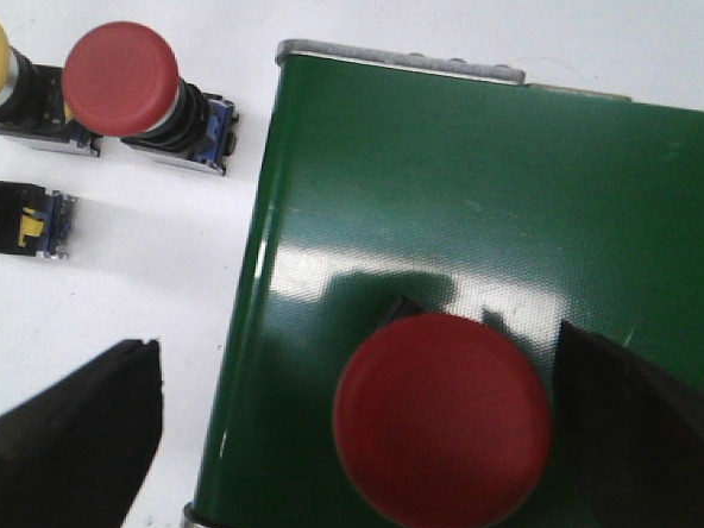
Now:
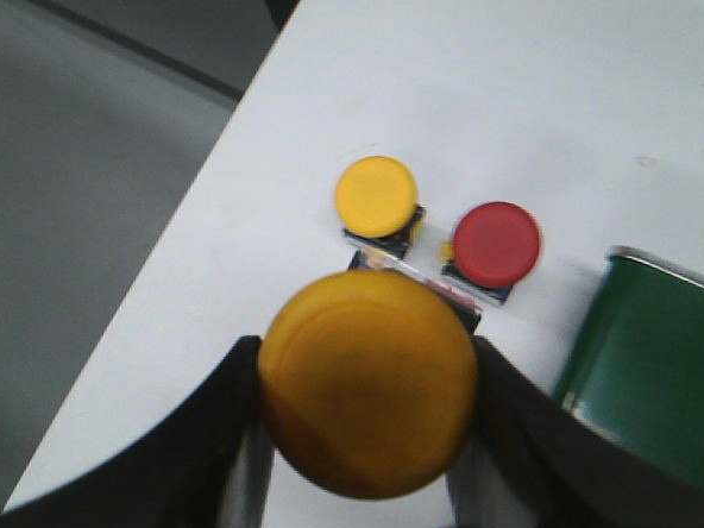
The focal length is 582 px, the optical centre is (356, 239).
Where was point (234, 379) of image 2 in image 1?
on the gripper
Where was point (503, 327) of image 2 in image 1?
[238, 199]
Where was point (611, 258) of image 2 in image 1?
[279, 60]
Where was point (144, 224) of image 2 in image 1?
out of view
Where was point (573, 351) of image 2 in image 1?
[257, 190]
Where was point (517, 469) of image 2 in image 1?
on the gripper
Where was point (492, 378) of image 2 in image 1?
on the gripper
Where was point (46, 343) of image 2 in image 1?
out of view
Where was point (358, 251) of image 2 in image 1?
[39, 155]
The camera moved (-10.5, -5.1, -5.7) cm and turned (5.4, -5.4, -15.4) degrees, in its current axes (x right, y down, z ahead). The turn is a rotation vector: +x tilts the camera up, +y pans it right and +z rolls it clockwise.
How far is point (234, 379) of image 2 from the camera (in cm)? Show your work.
Same point in image 1: it moves with the camera, so can't triangulate
Estimated depth ≈ 9.9 cm
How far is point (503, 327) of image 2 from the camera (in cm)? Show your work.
Same point in image 1: (238, 199)
Lens distortion: small
With the camera's turn undone = (238, 199) rotated by (-5.4, 5.4, 15.4) degrees = (301, 231)
Parallax in x = 301 − 503 = -202 px
Pixels from centre = 301 − 356 = -55 px
Depth = (focal length × move right − pixels from centre × move ahead) ÷ parallax = (582 × (-10.5) − (-55) × (-5.7)) ÷ (-202) = (-6111 − 313.5) ÷ (-202) = -6424.5 ÷ (-202) = 31.8 cm
